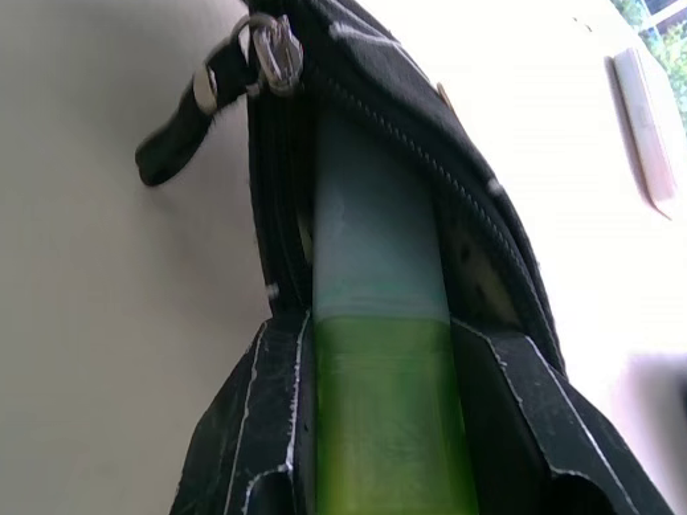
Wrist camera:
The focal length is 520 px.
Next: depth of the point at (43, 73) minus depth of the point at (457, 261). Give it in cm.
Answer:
~3 cm
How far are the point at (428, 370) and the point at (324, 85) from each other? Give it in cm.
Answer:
~5 cm
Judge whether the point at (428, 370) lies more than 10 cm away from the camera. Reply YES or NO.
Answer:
NO
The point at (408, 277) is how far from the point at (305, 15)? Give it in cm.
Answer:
~5 cm
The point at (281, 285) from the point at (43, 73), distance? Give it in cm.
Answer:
~9 cm
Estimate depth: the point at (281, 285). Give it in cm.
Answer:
~10 cm
